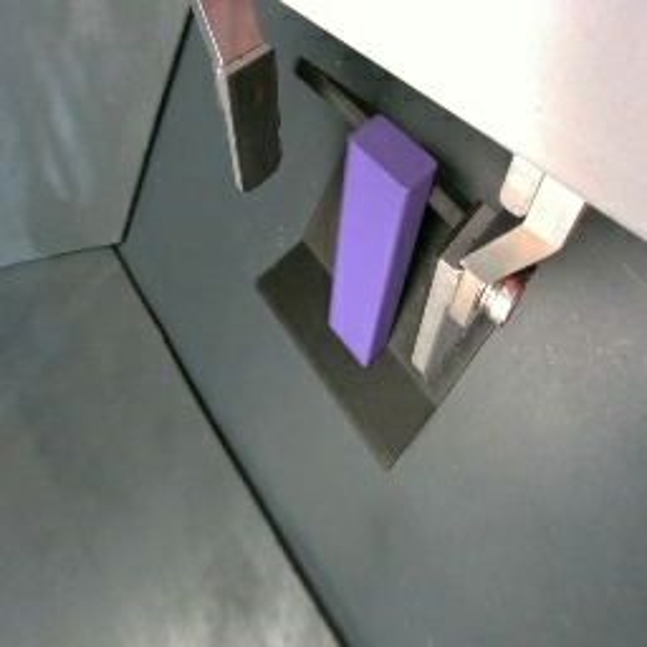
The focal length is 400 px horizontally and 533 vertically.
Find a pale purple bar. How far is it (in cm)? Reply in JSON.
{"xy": [387, 175], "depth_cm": 15.3}
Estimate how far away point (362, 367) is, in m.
0.23
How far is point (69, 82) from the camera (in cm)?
32.5
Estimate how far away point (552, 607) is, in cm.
20.9
